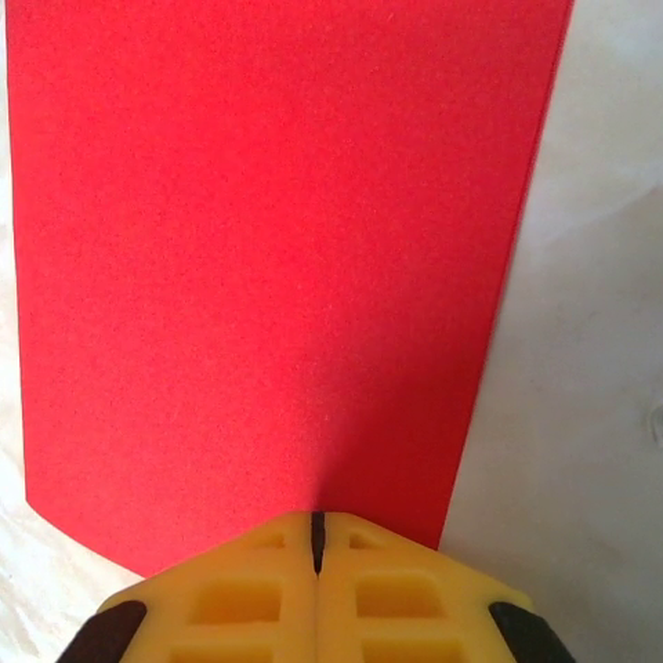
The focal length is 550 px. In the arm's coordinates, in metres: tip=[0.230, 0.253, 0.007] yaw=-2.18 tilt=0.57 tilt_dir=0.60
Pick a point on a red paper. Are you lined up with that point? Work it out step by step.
Red paper: pixel (270, 192)
Going straight down, the gripper lands at: (325, 538)
Error right in the image ≈ -0.010 m
Error up in the image ≈ 0.058 m
Image right, in the arm's axes = (cos(yaw), sin(yaw)) = (cos(-2.18), sin(-2.18)) = (-0.572, -0.820)
Image up, in the arm's axes = (-sin(yaw), cos(yaw)) = (0.820, -0.572)
Move = error right × image right + error up × image up = -0.010 × (-0.572, -0.820) + 0.058 × (0.820, -0.572) = (0.053, -0.025) m
New position = tip + move = (0.230, 0.253) + (0.053, -0.025) = (0.283, 0.228) m
Distance to move = √(0.053² + (-0.025)²) = 0.059 m
Lined up (within 0.02 m)? 0.059 ≥ 0.02, so no
